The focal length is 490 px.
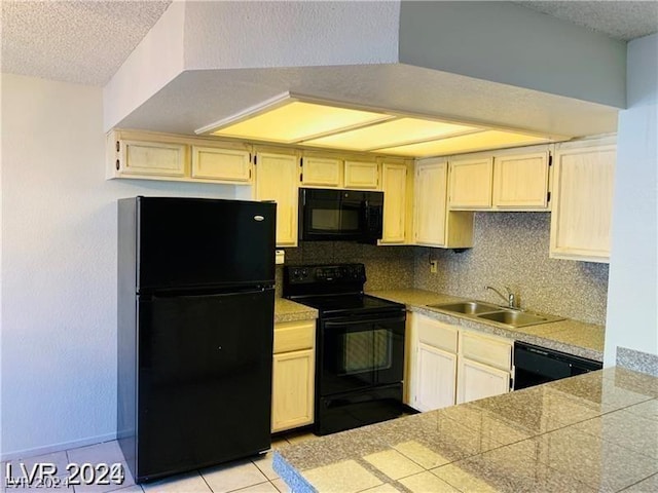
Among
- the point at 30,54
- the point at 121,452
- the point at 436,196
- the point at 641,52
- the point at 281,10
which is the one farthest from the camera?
the point at 436,196

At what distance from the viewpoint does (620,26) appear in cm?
192

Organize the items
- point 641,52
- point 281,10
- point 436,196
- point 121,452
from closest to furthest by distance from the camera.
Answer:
point 281,10
point 641,52
point 121,452
point 436,196

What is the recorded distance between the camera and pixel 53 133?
9.84 feet

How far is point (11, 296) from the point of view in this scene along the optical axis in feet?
9.56

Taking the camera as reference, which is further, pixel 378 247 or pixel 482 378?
pixel 378 247

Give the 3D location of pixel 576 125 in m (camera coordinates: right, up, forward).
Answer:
(1.23, 0.60, 2.46)

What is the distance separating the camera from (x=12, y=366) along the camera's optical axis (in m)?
2.94

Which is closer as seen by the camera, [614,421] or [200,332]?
[614,421]

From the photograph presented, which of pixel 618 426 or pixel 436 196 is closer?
pixel 618 426

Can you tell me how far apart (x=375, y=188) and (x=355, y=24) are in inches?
94.0

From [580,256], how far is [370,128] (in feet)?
4.59

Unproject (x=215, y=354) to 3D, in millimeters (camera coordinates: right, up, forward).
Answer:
(-653, -624, 2834)

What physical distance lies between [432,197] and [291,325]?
1.53 meters

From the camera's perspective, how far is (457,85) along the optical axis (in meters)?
1.75

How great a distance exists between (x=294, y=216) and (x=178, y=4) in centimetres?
190

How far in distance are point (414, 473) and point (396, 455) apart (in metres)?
0.11

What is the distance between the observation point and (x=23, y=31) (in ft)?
7.03

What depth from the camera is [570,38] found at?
1.89 metres

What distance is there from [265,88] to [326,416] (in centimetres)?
233

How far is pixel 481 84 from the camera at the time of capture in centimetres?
173

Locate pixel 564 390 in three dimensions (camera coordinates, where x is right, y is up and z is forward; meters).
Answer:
(0.91, -0.56, 1.91)

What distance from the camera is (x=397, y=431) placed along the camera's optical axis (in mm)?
1528
